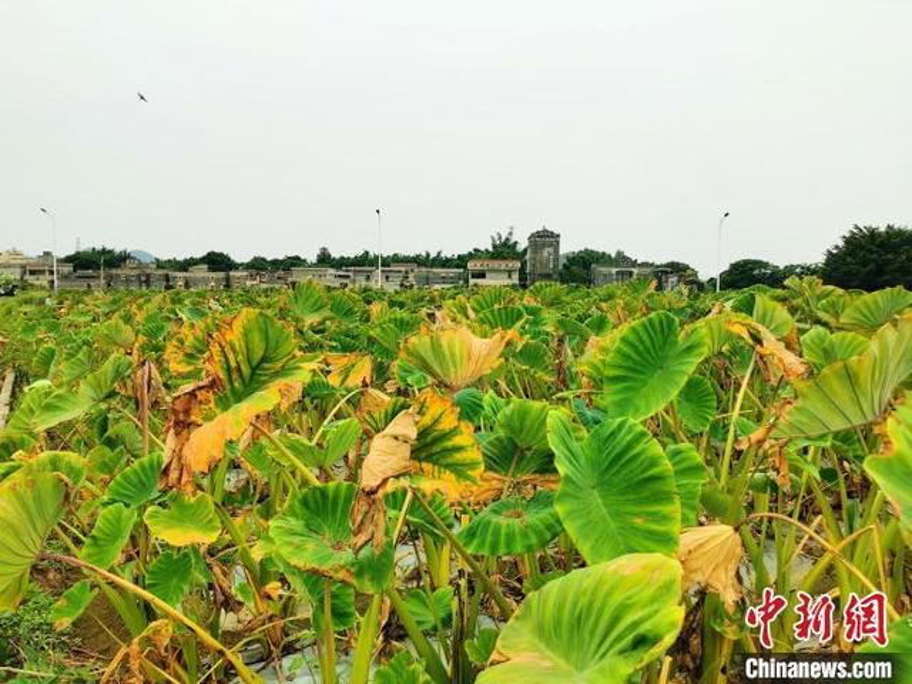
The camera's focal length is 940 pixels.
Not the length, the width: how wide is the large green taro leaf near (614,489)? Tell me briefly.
0.31 m

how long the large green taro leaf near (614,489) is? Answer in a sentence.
I'd put the large green taro leaf near (614,489) at 0.44 m.

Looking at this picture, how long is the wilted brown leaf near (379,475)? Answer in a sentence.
I make the wilted brown leaf near (379,475) about 0.36 m.

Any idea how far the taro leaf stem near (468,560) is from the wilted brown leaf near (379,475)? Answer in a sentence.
The distance is about 0.53 m.

